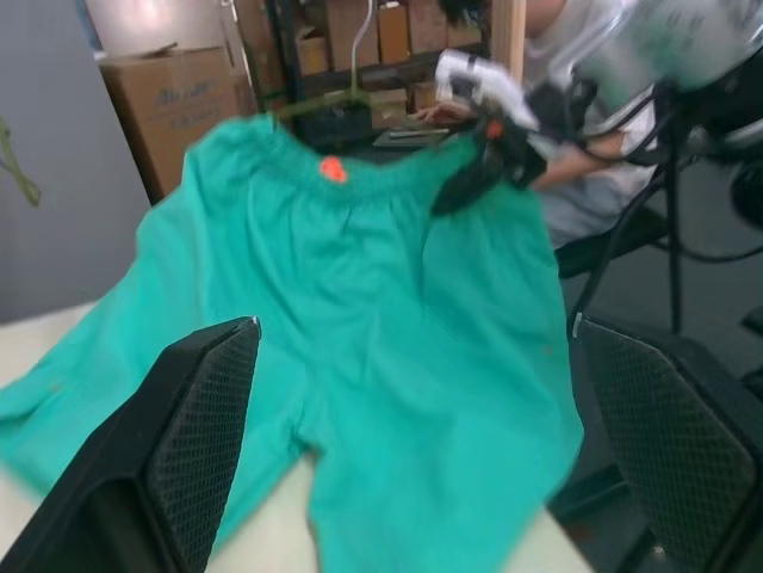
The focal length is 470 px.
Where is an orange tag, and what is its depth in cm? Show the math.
Pixel: (332, 170)
Endpoints: (326, 157), (338, 183)
Apparent size = √((338 − 326)² + (183 − 157)²) = 29 px
True size ≈ 2.6 cm
Distance from the camera = focal length × true size ÷ apparent size = 470 × 2.6 ÷ 29 = 42.1 cm
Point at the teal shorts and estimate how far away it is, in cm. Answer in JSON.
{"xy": [411, 364], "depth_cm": 34.6}
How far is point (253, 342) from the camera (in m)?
0.10
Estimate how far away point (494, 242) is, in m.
0.37
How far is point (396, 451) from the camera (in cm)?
28.8
